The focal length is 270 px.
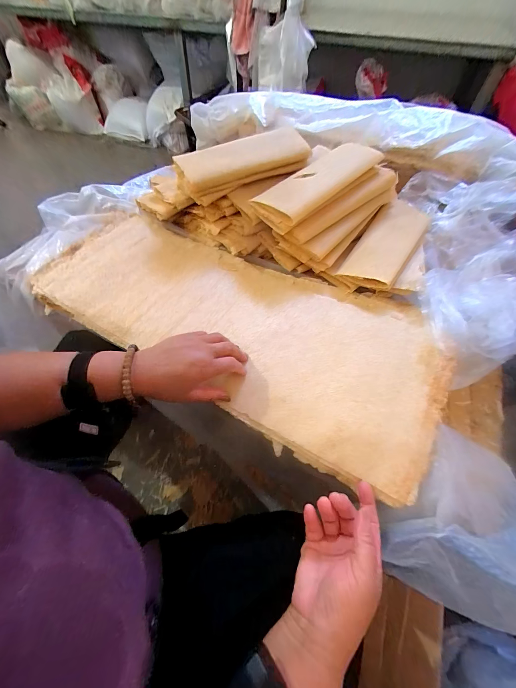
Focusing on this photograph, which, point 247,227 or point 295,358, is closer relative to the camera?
point 295,358

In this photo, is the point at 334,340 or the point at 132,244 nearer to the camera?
the point at 334,340

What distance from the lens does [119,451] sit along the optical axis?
2.631ft

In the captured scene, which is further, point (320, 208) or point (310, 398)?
point (320, 208)

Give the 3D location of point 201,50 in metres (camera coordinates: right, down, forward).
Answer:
(-0.364, -1.899, 1.759)

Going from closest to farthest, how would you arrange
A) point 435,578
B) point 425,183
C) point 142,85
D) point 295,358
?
point 435,578 < point 295,358 < point 425,183 < point 142,85

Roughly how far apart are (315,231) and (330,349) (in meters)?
0.235

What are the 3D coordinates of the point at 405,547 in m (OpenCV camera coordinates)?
(0.157, 0.217, 0.290)

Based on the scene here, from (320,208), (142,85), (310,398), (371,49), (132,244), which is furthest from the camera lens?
(142,85)

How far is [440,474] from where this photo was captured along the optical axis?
1.056 feet

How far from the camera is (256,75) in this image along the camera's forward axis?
135.9 cm

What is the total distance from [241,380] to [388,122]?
0.811 m

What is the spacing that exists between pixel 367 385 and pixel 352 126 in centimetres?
75.2

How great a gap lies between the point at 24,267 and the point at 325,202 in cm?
62.2

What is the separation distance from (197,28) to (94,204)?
1.831 metres

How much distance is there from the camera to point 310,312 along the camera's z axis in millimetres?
488

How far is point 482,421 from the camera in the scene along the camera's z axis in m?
0.420

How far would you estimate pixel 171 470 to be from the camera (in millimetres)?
801

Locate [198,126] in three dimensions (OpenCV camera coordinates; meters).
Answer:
(-0.194, -0.709, 0.885)

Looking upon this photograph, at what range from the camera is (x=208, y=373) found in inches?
13.96

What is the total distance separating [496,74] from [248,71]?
1166mm

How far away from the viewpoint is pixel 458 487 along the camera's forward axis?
0.306 metres

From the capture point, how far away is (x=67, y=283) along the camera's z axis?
1.640 feet
